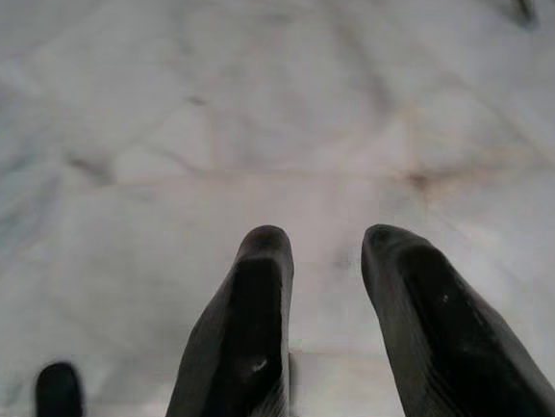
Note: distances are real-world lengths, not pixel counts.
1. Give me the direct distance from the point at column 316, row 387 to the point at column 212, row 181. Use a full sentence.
The distance from the point at column 316, row 387 to the point at column 212, row 181 is 44.2 centimeters.
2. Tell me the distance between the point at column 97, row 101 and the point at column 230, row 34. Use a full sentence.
A straight line from the point at column 97, row 101 to the point at column 230, row 34 would be 33.0 centimeters long.
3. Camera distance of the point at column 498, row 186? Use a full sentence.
From the viewpoint of this photo, the point at column 498, row 186 is 80.4 centimeters away.
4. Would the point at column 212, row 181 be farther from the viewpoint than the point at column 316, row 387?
yes
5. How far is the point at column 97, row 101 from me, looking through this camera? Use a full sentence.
Relative to the camera, the point at column 97, row 101 sits at a depth of 86.1 centimeters.
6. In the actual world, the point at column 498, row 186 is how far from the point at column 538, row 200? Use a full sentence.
The segment joining the point at column 498, row 186 and the point at column 538, row 200 has a length of 9.0 centimeters.
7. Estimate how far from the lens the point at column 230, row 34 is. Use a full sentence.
The depth of the point at column 230, row 34 is 88.2 centimeters.
